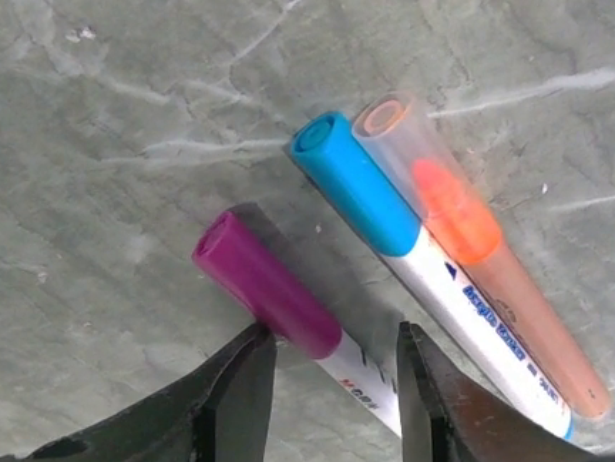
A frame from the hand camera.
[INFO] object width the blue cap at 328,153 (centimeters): 1.1
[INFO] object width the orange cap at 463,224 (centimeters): 1.2
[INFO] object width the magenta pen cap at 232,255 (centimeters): 1.2
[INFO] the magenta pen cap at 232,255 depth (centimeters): 12.3
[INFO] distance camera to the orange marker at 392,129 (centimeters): 10.9
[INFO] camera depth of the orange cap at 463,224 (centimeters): 12.4
